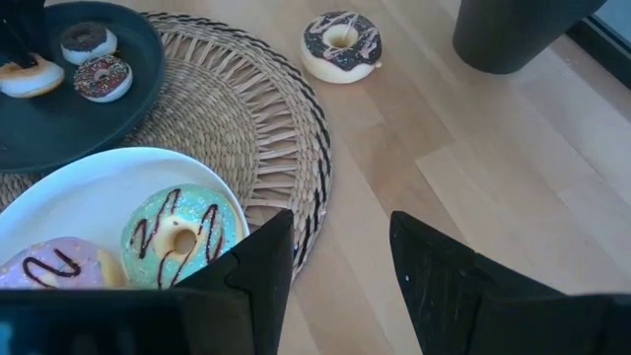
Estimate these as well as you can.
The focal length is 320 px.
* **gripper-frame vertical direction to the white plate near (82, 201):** down
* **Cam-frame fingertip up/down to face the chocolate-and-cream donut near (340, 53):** up
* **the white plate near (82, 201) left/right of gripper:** left
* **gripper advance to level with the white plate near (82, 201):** 13.4 centimeters
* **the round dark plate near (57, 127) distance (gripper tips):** 30.4 centimeters
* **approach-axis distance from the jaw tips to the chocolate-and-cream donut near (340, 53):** 22.4 centimeters
